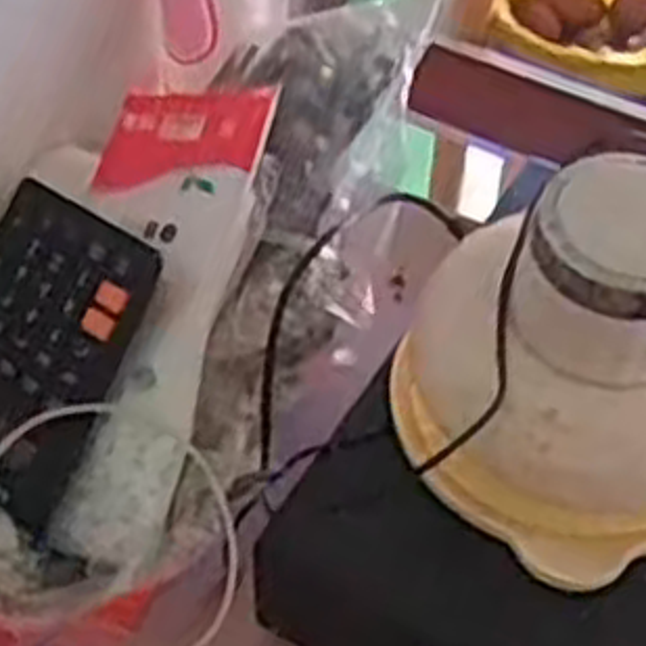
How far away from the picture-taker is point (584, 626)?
780 millimetres

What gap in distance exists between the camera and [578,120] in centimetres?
96.3

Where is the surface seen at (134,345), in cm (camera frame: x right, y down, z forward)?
(-9.7, 1.2, 69.3)

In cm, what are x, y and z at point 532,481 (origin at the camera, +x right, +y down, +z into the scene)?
(9.8, 7.5, 66.3)

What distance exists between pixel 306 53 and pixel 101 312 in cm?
19.1

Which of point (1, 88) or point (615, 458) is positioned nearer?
point (615, 458)

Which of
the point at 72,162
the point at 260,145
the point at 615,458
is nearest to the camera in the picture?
the point at 615,458

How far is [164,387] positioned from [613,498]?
0.735 ft

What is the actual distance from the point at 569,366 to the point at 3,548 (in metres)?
0.28

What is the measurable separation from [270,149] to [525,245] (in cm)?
16.3

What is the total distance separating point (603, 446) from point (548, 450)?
2.5 cm

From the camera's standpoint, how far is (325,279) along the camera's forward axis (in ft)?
2.38

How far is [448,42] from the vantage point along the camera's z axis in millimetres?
979

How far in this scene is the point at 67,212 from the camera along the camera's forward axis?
2.420 feet

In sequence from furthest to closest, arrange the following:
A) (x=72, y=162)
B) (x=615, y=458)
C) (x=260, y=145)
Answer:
(x=72, y=162)
(x=260, y=145)
(x=615, y=458)

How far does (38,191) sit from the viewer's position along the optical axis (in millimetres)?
756

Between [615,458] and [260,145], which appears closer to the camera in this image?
[615,458]

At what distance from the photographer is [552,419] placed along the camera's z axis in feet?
2.12

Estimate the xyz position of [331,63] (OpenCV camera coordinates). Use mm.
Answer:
(5, -146, 761)

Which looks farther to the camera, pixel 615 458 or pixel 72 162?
pixel 72 162

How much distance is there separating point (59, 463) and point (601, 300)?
0.928ft

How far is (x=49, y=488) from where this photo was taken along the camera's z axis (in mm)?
695

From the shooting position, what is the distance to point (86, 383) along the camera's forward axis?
69.7 centimetres
